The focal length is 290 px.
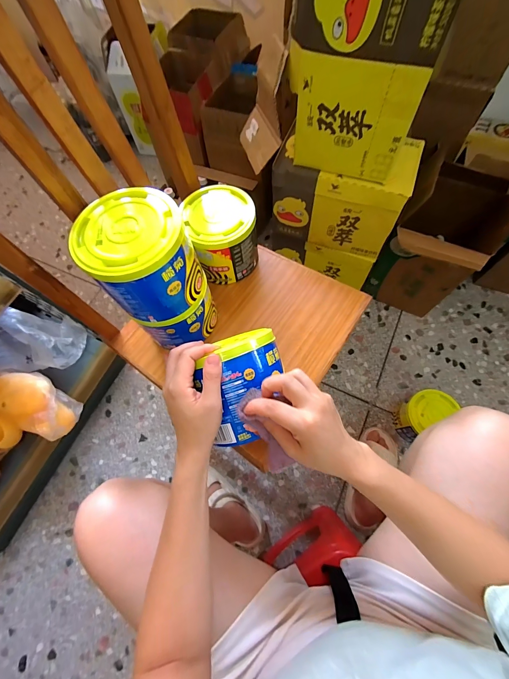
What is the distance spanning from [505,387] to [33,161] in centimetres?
122.1

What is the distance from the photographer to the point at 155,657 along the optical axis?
28.0 centimetres

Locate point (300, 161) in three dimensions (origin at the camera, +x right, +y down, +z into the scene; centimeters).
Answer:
(10.4, -40.2, 65.1)

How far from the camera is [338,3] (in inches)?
16.46

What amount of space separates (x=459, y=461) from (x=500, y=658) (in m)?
0.212

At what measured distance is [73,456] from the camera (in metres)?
0.860

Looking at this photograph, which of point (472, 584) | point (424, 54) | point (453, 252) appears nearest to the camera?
point (472, 584)

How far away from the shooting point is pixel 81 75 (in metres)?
0.320

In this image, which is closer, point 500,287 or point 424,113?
point 424,113

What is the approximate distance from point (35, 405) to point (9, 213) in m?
1.081

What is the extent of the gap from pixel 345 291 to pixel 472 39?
0.676m

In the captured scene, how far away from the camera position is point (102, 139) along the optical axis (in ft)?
1.218

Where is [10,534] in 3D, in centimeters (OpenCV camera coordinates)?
(-64.8, 51.7, 76.6)

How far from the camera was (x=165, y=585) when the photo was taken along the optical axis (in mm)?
302

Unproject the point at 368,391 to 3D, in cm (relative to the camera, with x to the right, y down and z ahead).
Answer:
(35.5, 16.2, 89.7)

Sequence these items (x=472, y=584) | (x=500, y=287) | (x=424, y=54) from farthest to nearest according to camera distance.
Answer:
(x=500, y=287) > (x=424, y=54) > (x=472, y=584)

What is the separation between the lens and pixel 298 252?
922 millimetres

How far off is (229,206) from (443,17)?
383 millimetres

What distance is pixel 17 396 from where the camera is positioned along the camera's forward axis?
698 mm

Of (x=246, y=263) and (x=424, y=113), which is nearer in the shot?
(x=246, y=263)

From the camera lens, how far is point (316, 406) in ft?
1.005

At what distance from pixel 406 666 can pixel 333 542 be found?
34.4 cm
